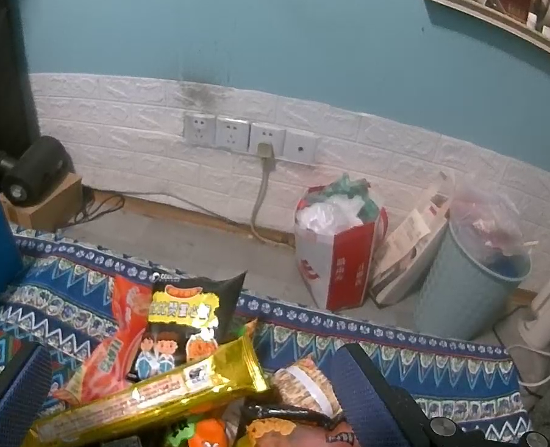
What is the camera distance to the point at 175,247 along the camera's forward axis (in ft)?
3.238

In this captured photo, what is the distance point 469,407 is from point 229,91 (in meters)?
0.776

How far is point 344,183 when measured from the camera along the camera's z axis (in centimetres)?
82.5

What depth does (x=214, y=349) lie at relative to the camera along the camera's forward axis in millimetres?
257

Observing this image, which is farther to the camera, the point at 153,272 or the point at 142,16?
the point at 142,16

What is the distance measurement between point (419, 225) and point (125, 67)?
2.641 feet

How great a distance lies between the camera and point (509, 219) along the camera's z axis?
66.9 cm

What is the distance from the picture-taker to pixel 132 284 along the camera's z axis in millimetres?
340

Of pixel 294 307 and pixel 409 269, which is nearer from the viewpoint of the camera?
pixel 294 307

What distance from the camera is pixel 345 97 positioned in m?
0.800

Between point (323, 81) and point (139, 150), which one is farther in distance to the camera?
point (139, 150)

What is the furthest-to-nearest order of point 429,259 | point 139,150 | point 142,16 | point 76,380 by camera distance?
point 139,150 > point 429,259 > point 142,16 > point 76,380

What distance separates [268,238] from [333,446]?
2.735 ft

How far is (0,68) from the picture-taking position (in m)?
0.744

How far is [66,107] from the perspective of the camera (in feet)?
3.010

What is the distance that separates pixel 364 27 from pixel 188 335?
27.52 inches

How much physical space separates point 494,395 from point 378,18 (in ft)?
2.262

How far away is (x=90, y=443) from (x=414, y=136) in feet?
2.733

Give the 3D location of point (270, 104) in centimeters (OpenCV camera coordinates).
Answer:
(-0.3, -27.3, 84.1)

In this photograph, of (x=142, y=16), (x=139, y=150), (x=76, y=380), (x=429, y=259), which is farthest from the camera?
(x=139, y=150)

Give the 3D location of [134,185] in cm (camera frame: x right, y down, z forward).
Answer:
(-40.9, -11.5, 105.0)

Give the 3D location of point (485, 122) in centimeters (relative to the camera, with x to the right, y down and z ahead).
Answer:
(49.8, -23.3, 75.6)

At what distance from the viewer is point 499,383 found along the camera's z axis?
35.4cm
